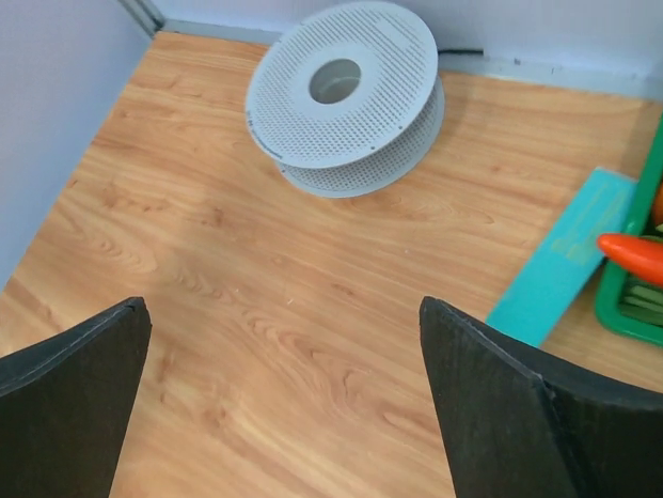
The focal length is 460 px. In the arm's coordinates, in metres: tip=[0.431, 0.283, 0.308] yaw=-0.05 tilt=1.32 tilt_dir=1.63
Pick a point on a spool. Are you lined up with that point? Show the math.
Spool: at (346, 98)
Spot straight below the gripper: (407, 402)
Offset right in the image ≈ -0.016 m
Offset up in the image ≈ 0.276 m
Image right, in the arm's axes = (cos(yaw), sin(yaw)) = (cos(-0.05), sin(-0.05)) = (0.999, -0.050)
Image up, in the arm's axes = (-sin(yaw), cos(yaw)) = (0.050, 0.999)
Move = offset right * image right + offset up * image up = -0.016 * (0.999, -0.050) + 0.276 * (0.050, 0.999) = (-0.002, 0.277) m
New position = tip + move = (0.431, 0.283) + (-0.002, 0.277) = (0.429, 0.560) m
Distance to move = sqrt((-0.002)^2 + 0.277^2) = 0.277 m
Lined up (within 0.02 m)? 0.277 >= 0.02, so no
